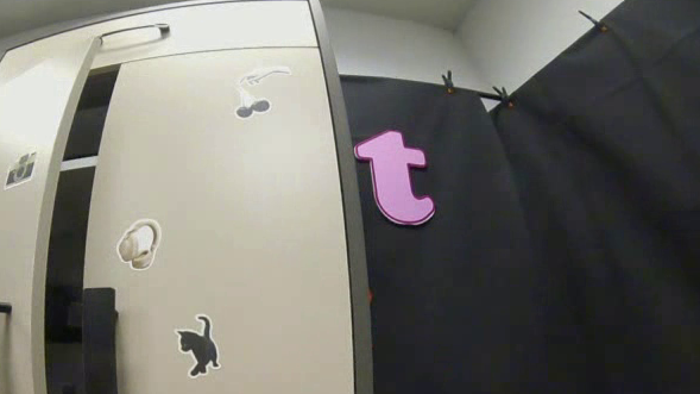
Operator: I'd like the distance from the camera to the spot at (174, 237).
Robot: I'd say 30.4 cm.
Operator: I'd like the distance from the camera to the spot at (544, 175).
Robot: I'd say 89.0 cm.
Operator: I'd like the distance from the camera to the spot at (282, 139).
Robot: I'd say 37.1 cm.
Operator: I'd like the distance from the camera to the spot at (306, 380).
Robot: I'd say 27.3 cm.
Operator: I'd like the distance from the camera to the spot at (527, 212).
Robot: I'd say 91.3 cm.
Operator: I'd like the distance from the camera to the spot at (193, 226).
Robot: I'd say 31.2 cm.
